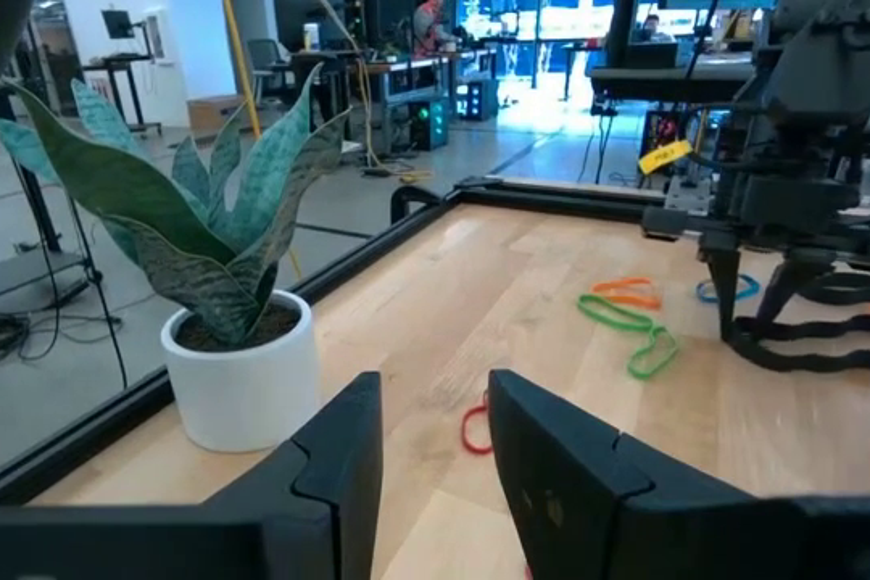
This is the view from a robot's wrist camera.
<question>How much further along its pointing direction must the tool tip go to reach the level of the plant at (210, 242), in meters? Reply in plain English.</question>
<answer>Looking down the gripper's axis, the fingertips are behind the plant at (210, 242) by 0.179 meters.</answer>
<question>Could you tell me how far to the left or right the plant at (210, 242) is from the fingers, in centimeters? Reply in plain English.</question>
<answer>The left/right displacement of the plant at (210, 242) relative to the tool tip is 10.4 centimeters to the left.</answer>
